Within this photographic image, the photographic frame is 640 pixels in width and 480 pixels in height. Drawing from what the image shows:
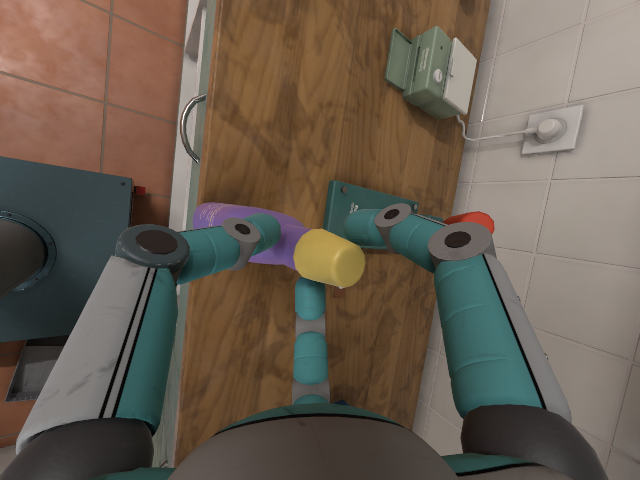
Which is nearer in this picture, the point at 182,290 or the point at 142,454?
the point at 142,454

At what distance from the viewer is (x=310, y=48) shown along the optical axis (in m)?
0.370

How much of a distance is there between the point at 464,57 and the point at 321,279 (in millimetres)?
583

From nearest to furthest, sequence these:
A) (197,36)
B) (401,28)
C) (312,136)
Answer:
(312,136), (401,28), (197,36)

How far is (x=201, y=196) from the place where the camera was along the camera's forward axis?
1.041 ft

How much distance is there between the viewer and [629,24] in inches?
17.30

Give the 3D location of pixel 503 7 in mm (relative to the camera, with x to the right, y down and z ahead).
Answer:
(441, -559, 602)

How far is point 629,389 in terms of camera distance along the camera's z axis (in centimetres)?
41.4

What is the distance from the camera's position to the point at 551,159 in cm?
51.2

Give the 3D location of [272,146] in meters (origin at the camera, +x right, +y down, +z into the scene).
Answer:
(-0.068, -0.134, 0.359)

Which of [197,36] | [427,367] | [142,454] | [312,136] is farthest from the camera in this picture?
[197,36]

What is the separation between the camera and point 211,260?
10.5 centimetres

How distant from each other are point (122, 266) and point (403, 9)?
2.028ft

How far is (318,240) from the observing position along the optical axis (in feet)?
0.460

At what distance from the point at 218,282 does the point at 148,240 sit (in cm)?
27.5

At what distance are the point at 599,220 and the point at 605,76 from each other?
26.4 cm

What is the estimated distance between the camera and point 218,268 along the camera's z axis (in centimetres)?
11.1

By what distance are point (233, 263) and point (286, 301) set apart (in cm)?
30.6

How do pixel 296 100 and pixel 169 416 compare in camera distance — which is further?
pixel 169 416

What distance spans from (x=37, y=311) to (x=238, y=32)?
855 millimetres

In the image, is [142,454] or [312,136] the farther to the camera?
[312,136]

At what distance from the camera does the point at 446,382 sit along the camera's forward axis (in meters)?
0.653

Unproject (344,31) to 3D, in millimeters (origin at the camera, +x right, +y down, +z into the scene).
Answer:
(39, -331, 398)
